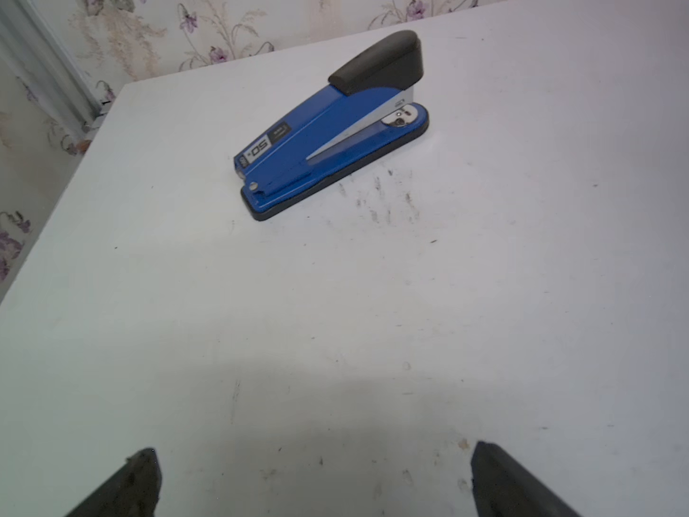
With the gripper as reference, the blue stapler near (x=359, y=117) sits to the right.
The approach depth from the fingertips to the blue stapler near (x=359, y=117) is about 166 mm.
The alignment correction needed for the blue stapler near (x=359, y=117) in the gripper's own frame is 25 mm to the right and 83 mm up.
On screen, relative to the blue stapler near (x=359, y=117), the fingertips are lower.
